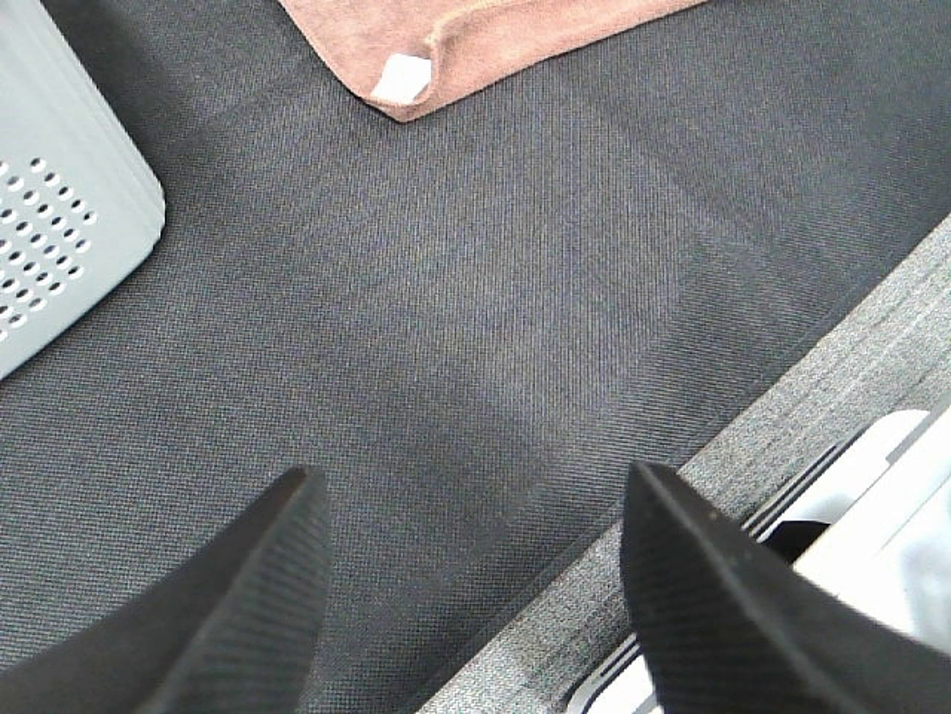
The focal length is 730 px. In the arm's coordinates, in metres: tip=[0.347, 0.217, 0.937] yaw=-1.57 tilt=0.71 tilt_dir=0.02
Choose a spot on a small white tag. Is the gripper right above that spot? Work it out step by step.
Small white tag: pixel (403, 78)
Where the gripper would land: (470, 564)
Offset right in the picture ≈ -0.039 m
Offset up in the picture ≈ 0.252 m
Picture right, in the arm's axes = (cos(yaw), sin(yaw)) = (cos(-1.57), sin(-1.57)) = (0.001, -1.000)
Picture up, in the arm's axes = (-sin(yaw), cos(yaw)) = (1.000, 0.001)
Move = offset right × picture right + offset up × picture up = -0.039 × (0.001, -1.000) + 0.252 × (1.000, 0.001) = (0.252, 0.039) m
Goal = tip + move = (0.347, 0.217) + (0.252, 0.039) = (0.599, 0.256) m
Length of the move = √(0.252² + 0.039²) = 0.255 m
Lined up (within 0.02 m)? 0.255 ≥ 0.02, so no
